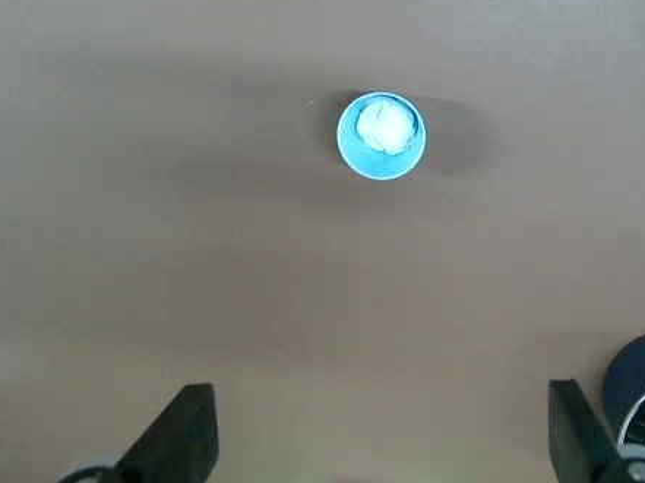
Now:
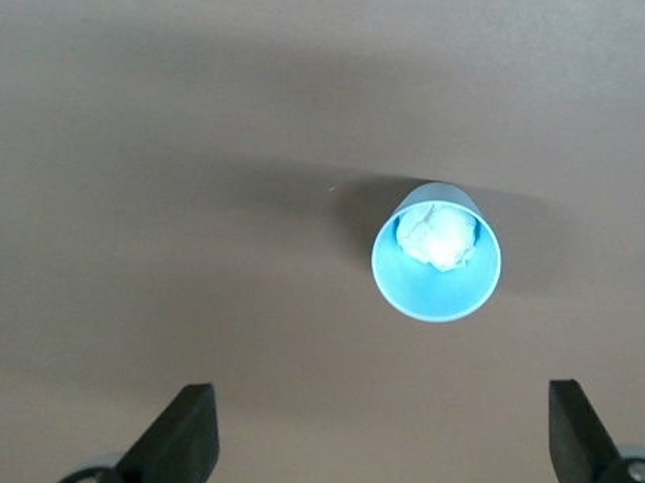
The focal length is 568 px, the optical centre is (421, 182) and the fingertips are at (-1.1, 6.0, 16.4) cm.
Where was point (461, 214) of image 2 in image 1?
[402, 110]
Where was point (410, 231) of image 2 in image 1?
[367, 126]
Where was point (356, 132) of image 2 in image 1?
[327, 57]
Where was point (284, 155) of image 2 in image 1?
[275, 78]
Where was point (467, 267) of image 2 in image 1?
[409, 150]
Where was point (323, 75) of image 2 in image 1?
[302, 17]
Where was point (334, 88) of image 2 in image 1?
[310, 26]
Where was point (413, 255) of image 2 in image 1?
[370, 145]
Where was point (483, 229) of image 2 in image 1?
[418, 121]
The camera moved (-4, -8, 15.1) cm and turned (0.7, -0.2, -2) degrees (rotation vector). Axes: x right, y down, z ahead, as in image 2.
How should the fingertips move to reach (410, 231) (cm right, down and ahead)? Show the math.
Same point in image 1: (367, 126)
Lens distortion: small
Corrected for the turn = (367, 126) rotated by (-0.7, 0.2, 2) degrees = (371, 131)
Disparity in y = 131 − 231 = -100 px
Pixels from centre = 131 − 182 = -51 px
Depth = (focal length × move down − pixels from centre × move ahead) / disparity = (568 × (-8) − (-51) × 15.1) / (-100) = (-4544 − (-770.1)) / (-100) = -3773.9 / (-100) = 37.7 cm
Right of the camera = (x − centre x) × depth / focal length = (410 − 421) × 37.7 / 568 = -0.7 cm
Down from the camera = (y − centre y) × depth / focal length = (231 − 182) × 37.7 / 568 = 3.3 cm
From the fingertips = (right, down, depth) − fingertips = (-0.7, 3.3, 37.7) − (-1.1, 6.0, 16.4) = (0.4, -2.7, 21.3) cm
If I closed now, would that point be between the fingertips? no
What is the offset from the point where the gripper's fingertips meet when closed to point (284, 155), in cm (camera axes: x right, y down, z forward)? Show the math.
Same point in image 1: (275, 78)
Lens distortion: small
Corrected for the turn = (275, 78) rotated by (-0.7, 0.2, 2) degrees = (281, 80)
Disparity in y = 80 − 155 = -75 px
Pixels from centre = 80 − 182 = -102 px
Depth = (focal length × move down − pixels from centre × move ahead) / disparity = (568 × (-8) − (-102) × 15.1) / (-75) = (-4544 − (-1540.2)) / (-75) = -3003.8 / (-75) = 40.1 cm
Right of the camera = (x − centre x) × depth / focal length = (284 − 421) × 40.1 / 568 = -9.7 cm
Down from the camera = (y − centre y) × depth / focal length = (155 − 182) × 40.1 / 568 = -1.9 cm
From the fingertips = (right, down, depth) − fingertips = (-9.7, -1.9, 40.1) − (-1.1, 6.0, 16.4) = (-8.6, -7.9, 23.7) cm
If I closed now, would that point be between the fingertips? no
